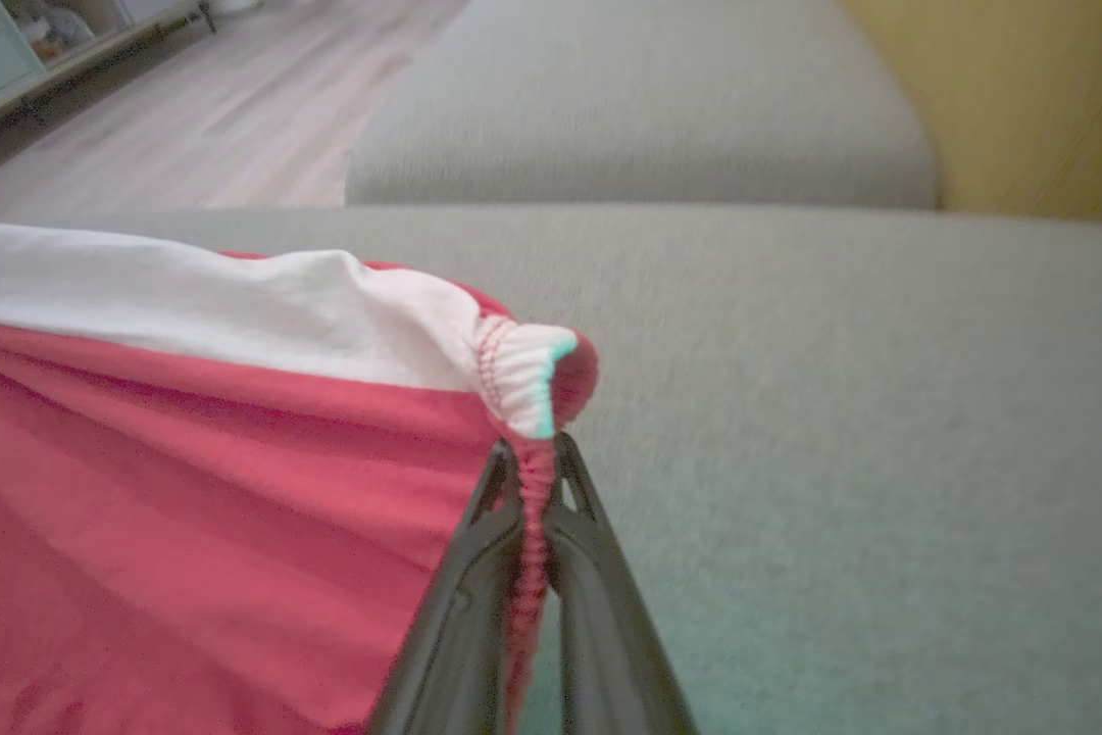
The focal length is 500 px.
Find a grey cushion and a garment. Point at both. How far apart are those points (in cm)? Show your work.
Grey cushion: pixel (597, 100), depth ~ 45.1 cm
Garment: pixel (194, 425), depth ~ 16.1 cm
Offset in the image plane ~ 33.1 cm
Depth offset = 45.1 - 16.1 = 29.0 cm
Straight-line distance = sqrt(offset in the image plane**2 + depth offset**2) = sqrt(33.1**2 + 29.0**2) = 44.0 cm
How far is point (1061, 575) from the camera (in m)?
0.144
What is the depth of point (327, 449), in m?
0.153
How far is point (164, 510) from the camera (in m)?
0.160
